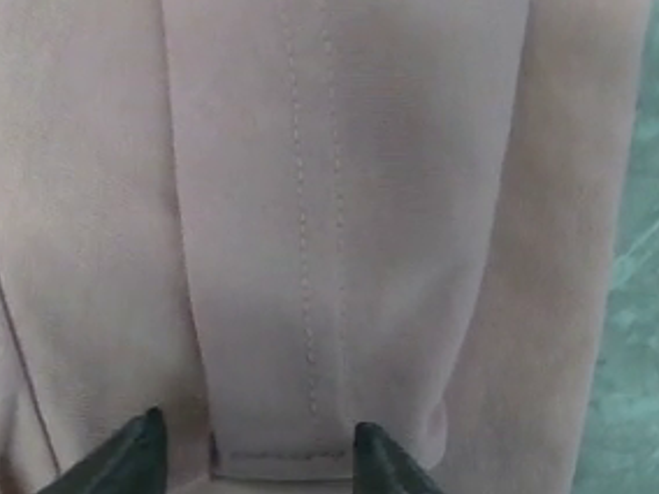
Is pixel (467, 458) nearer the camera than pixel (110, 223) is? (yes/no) no
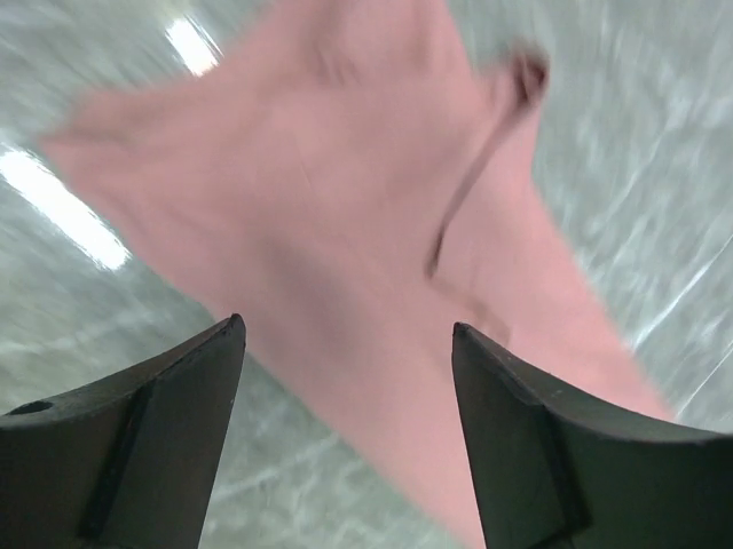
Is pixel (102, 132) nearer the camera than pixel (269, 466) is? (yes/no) yes
